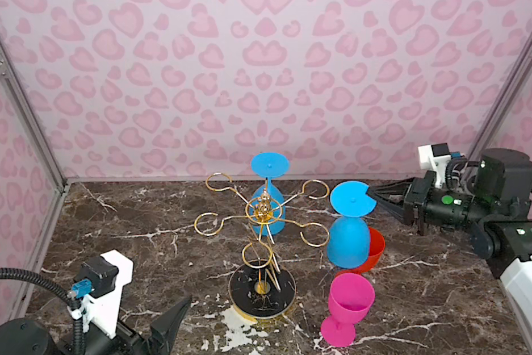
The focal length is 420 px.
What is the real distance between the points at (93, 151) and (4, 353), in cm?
89.9
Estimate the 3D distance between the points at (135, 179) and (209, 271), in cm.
40.2
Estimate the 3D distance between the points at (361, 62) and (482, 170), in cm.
51.2
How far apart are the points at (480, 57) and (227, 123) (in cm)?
61.8
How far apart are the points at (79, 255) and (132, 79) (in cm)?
45.6
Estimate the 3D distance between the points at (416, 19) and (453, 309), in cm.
65.1
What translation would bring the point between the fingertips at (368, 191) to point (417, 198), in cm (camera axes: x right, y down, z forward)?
4.4, 1.6, -9.2
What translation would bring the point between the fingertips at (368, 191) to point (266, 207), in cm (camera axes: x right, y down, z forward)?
-17.0, 2.6, 3.9
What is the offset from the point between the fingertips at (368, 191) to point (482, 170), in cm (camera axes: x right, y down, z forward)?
11.7, -2.2, -13.3
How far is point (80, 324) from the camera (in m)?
0.419
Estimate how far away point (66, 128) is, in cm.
113.2
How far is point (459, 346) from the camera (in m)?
0.913
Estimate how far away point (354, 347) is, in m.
0.911
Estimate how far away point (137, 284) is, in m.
1.013
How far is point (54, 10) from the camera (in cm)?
89.8
